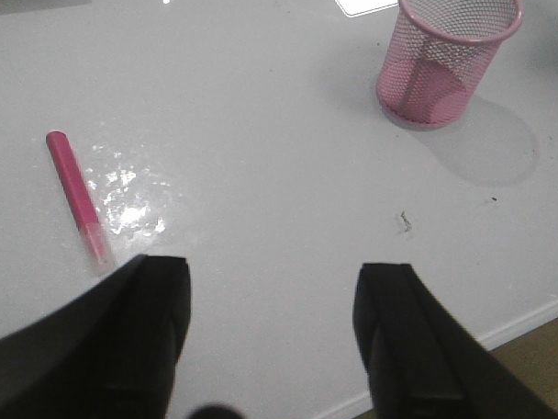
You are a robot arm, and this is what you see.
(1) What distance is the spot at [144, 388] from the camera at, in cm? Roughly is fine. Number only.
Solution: 8
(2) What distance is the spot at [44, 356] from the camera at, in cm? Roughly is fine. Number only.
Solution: 7
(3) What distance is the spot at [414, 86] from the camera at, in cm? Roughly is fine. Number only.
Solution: 36
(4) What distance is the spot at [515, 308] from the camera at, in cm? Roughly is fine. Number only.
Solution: 32
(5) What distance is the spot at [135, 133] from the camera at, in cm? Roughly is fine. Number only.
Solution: 38
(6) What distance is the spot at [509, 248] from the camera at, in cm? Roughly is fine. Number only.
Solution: 34
